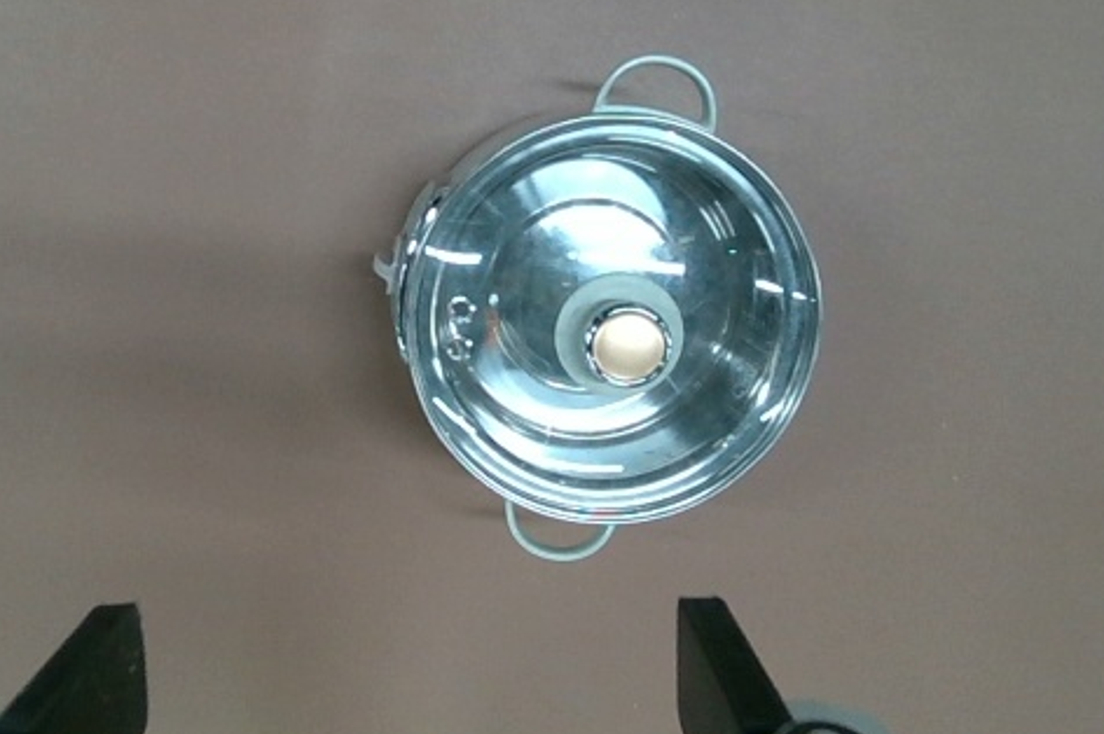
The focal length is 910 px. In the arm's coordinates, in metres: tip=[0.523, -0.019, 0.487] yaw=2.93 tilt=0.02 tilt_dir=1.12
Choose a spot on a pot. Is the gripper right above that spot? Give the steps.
Pot: pixel (602, 284)
Going straight down, the gripper lands at: (449, 303)
Gap right in the image: about 0.083 m
Gap up in the image: about 0.015 m
Image right, in the arm's axes = (cos(yaw), sin(yaw)) = (cos(2.93), sin(2.93)) = (-0.978, 0.210)
Image up, in the arm's axes = (-sin(yaw), cos(yaw)) = (-0.210, -0.978)
Move = gap right * image right + gap up * image up = 0.083 * (-0.978, 0.210) + 0.015 * (-0.210, -0.978) = (-0.084, 0.003) m
Goal = tip + move = (0.523, -0.019) + (-0.084, 0.003) = (0.439, -0.016) m
Length of the move = sqrt((-0.084)^2 + 0.003^2) = 0.084 m
Lined up (within 0.02 m)? 0.084 >= 0.02, so no
